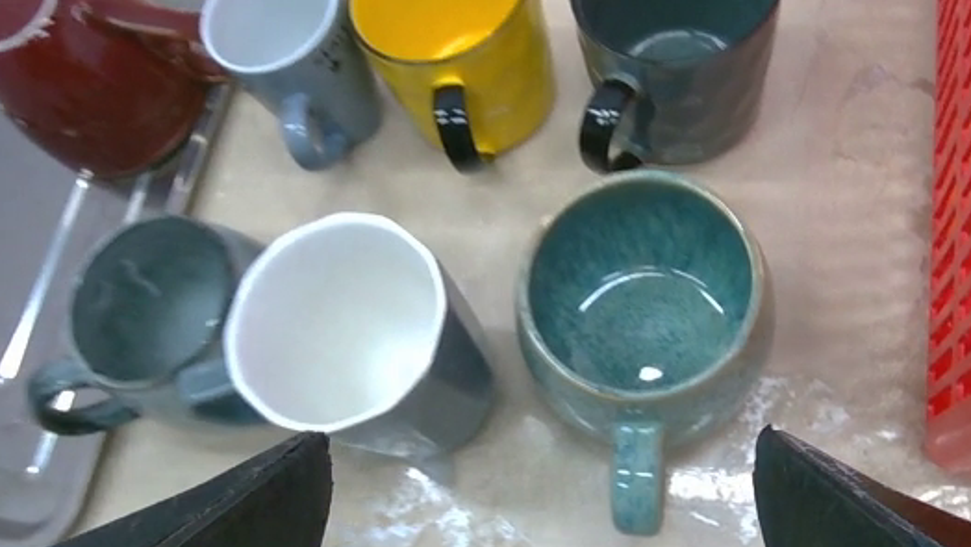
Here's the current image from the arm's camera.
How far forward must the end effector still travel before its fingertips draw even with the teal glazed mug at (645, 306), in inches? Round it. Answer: 6 inches.
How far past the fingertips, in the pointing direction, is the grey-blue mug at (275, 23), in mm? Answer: 275 millimetres.
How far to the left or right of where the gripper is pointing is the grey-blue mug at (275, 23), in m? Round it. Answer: 0.13 metres left.
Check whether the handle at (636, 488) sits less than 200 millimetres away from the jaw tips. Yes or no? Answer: Yes.
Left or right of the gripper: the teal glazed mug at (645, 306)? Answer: Right.
